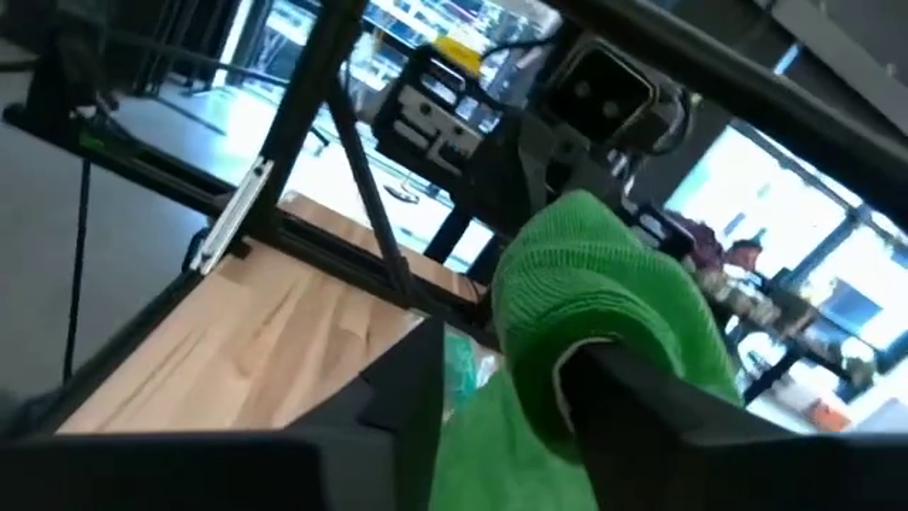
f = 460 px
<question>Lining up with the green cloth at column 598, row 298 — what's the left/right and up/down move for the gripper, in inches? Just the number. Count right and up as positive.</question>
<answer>+0.7, +0.6</answer>
